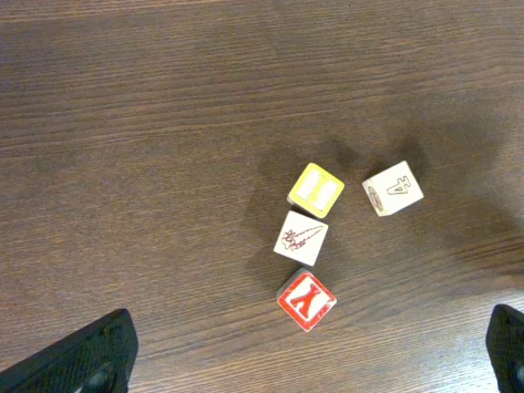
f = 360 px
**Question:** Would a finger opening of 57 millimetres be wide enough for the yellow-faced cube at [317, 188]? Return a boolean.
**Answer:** true

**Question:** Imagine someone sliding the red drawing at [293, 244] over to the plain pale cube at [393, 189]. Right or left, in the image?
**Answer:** right

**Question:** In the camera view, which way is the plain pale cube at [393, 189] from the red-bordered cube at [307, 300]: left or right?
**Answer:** right

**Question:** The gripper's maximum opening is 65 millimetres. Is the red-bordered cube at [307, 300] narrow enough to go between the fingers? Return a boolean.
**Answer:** true

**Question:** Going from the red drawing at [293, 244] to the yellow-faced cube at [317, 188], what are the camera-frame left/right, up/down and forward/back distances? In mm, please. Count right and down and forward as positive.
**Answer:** [17, -38, 5]

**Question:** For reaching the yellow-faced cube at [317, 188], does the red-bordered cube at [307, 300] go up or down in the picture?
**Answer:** up

